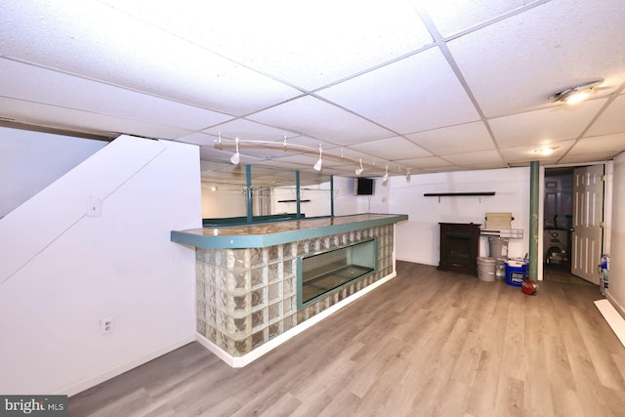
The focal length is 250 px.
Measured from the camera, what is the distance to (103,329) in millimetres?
2102

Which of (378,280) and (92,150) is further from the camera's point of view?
(378,280)

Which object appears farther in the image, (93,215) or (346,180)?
(346,180)

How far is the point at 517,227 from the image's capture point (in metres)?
4.70

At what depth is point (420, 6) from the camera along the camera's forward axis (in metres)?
0.79

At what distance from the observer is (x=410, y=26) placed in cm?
89

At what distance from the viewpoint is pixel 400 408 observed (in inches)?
71.0

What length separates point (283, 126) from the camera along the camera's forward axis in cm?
202

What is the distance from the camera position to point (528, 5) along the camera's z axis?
781mm

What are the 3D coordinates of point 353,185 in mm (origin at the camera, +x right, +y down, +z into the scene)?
(1002, -579, 6125)

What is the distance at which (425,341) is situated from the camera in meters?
2.65

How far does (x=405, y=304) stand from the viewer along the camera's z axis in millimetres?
3592

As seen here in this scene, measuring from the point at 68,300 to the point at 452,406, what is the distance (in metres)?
3.03

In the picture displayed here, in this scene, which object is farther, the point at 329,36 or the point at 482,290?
the point at 482,290

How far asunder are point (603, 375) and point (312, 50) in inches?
132

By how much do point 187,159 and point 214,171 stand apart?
3.08ft

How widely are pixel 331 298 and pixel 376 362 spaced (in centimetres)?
115

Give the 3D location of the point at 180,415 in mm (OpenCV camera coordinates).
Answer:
(-944, 1477, 1769)

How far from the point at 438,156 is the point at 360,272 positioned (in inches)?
86.5

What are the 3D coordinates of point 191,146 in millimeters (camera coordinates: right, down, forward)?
(-1302, -664, 2676)

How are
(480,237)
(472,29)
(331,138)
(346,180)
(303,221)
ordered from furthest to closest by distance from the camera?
(346,180)
(480,237)
(303,221)
(331,138)
(472,29)

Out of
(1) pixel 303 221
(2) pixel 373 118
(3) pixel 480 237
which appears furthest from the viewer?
(3) pixel 480 237

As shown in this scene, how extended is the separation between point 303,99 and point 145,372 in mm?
2672
